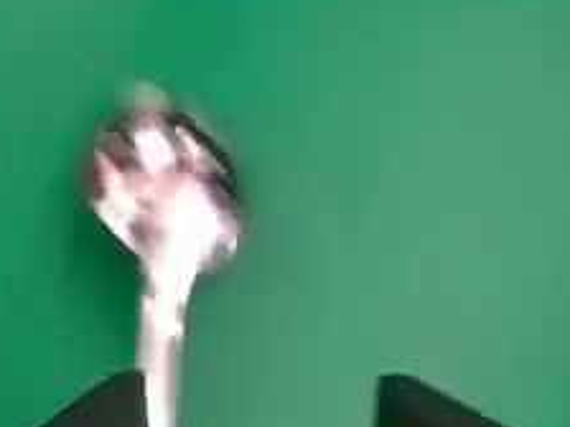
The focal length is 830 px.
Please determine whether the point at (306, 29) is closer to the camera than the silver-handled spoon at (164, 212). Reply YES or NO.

NO.

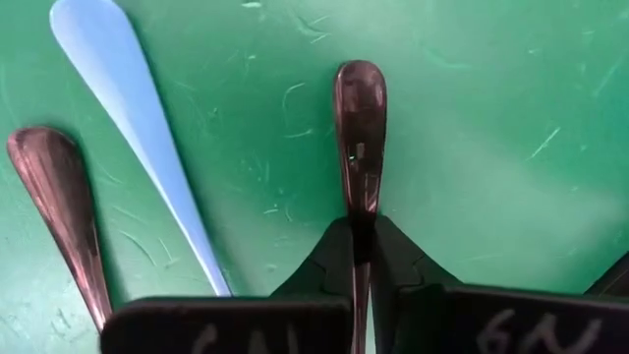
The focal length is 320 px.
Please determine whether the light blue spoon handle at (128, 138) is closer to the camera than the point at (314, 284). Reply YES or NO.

NO.

